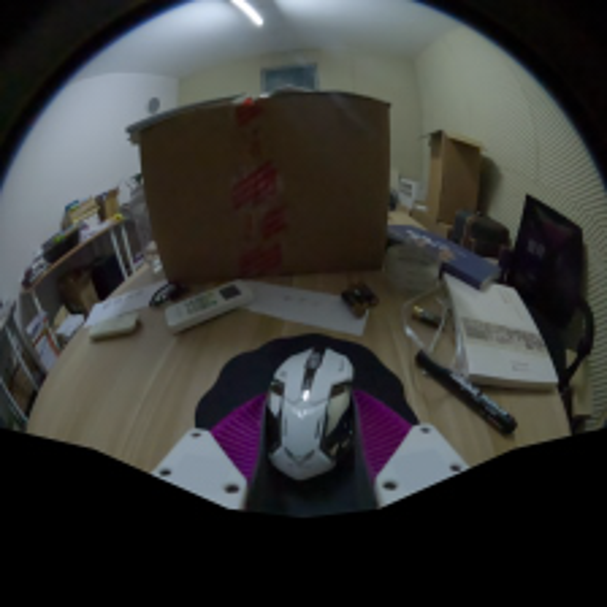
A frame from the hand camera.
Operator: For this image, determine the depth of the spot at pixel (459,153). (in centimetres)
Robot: The spot at pixel (459,153) sits about 125.2cm away.
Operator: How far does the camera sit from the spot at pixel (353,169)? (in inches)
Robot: Looks like 12.4in.
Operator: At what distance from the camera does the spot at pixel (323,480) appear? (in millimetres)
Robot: I'd say 139mm.
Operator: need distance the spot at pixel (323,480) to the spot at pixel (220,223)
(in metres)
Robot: ~0.364m
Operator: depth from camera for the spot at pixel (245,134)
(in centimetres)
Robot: The spot at pixel (245,134) sits about 27.1cm away.
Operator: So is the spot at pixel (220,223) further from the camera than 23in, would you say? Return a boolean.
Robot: False
